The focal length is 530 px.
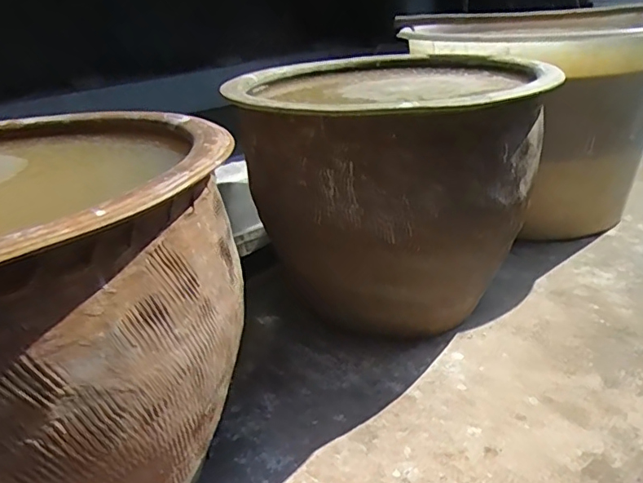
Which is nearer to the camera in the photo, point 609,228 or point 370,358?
point 370,358

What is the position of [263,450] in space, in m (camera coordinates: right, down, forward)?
(-0.135, 0.492, 1.260)

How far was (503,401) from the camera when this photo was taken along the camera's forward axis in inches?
52.65

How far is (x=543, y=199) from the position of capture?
199.6 centimetres

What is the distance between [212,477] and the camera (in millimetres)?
1193

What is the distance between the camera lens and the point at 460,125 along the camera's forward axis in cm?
110.5

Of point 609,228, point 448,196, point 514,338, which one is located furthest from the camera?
point 609,228

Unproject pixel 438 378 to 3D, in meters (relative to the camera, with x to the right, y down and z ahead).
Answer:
(0.318, 0.372, 1.439)

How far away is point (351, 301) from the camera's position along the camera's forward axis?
1503mm

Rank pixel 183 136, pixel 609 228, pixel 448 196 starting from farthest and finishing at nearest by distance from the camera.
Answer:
pixel 609 228
pixel 448 196
pixel 183 136

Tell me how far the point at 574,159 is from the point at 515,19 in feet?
2.08

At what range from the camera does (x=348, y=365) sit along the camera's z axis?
1.53m

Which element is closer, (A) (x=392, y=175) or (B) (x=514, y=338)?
(A) (x=392, y=175)

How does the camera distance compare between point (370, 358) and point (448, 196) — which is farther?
point (370, 358)

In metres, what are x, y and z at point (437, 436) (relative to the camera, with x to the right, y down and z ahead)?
(0.274, 0.461, 1.246)

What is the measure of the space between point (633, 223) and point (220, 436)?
76.52 inches

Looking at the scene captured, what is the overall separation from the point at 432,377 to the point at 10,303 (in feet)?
3.65

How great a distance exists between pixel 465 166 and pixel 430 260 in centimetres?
25.6

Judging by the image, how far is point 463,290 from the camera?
148.2 centimetres

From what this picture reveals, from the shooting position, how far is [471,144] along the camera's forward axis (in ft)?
3.79

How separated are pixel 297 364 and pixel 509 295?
773 mm

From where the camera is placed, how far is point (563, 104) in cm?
180.8

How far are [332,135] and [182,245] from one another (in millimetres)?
513
